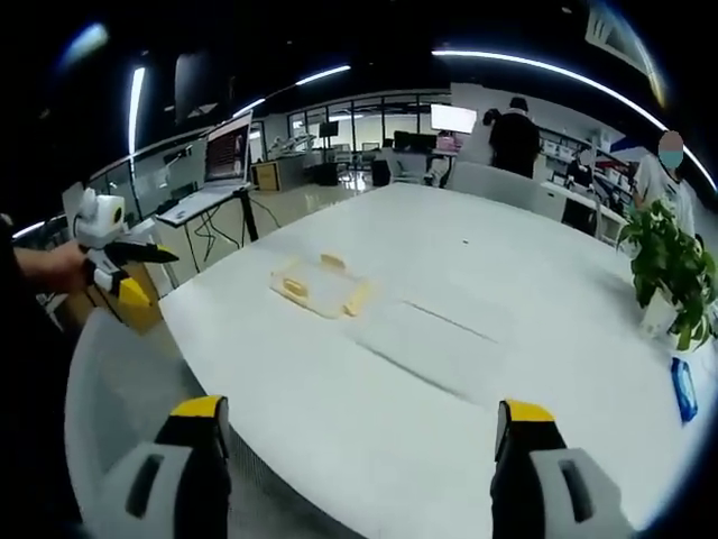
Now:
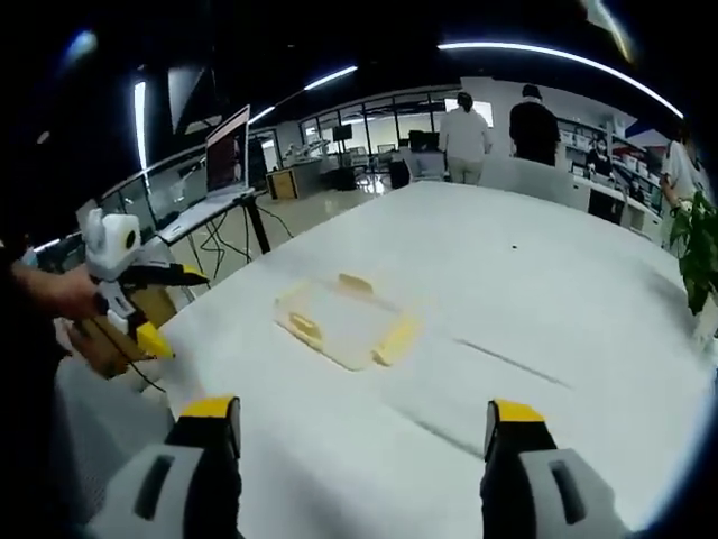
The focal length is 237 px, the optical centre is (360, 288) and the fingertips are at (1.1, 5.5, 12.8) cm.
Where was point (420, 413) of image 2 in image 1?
[375, 346]
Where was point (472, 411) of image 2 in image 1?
[414, 348]
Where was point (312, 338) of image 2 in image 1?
[299, 297]
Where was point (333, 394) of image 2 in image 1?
[314, 333]
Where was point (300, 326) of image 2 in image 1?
[290, 288]
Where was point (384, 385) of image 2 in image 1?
[350, 329]
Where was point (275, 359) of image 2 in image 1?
[270, 312]
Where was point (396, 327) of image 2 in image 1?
[360, 291]
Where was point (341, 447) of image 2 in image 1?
[319, 367]
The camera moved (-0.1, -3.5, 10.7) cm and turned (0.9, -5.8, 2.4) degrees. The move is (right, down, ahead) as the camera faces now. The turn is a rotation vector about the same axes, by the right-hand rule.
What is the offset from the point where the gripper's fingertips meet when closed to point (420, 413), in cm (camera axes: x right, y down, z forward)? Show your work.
Match in image 1: (375, 346)
Lens distortion: too large to triangulate
Depth: about 19.0 cm
Right of the camera: about 5.5 cm
Down from the camera: about 11.5 cm
From the fingertips = (right, down, depth) - fingertips = (5.5, 11.5, 19.0) - (1.1, 5.5, 12.8) = (4.4, 6.0, 6.2) cm
Would closing now pinch that exact spot? no
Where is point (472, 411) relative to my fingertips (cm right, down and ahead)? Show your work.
Match in image 1: (414, 348)
Lens distortion: too large to triangulate
Depth: about 17.9 cm
Right of the camera: about 10.4 cm
Down from the camera: about 11.3 cm
From the fingertips = (right, down, depth) - fingertips = (10.4, 11.3, 17.9) - (1.1, 5.5, 12.8) = (9.3, 5.8, 5.1) cm
Would closing now pinch that exact spot? no
